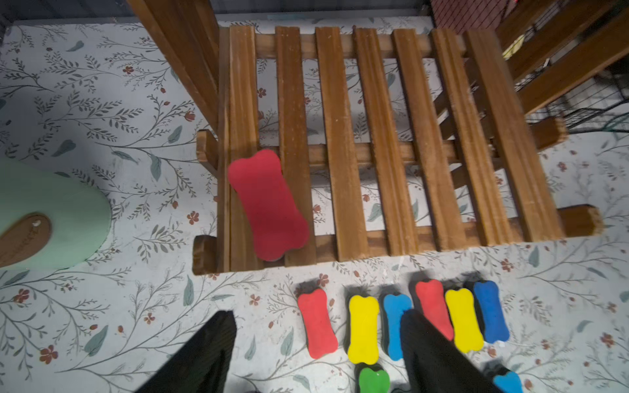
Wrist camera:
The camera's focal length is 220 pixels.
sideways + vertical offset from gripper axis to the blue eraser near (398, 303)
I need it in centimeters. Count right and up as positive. [+10.9, -15.7]
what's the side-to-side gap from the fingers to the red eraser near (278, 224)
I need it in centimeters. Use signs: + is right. -2.4
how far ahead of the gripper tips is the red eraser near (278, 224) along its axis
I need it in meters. 0.061
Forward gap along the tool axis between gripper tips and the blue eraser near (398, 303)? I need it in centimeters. 13.3
